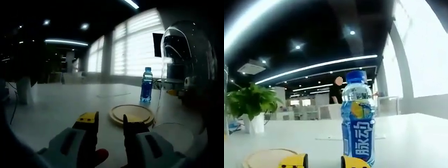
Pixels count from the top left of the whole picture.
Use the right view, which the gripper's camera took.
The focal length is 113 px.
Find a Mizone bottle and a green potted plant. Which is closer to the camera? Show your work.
Mizone bottle: pixel (358, 120), depth ≈ 19.3 cm
Green potted plant: pixel (253, 104), depth ≈ 53.1 cm
Depths: 19.3 < 53.1
Closer to the camera: Mizone bottle
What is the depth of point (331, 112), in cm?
143.4
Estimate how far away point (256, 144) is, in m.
0.383
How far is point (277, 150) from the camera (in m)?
0.302
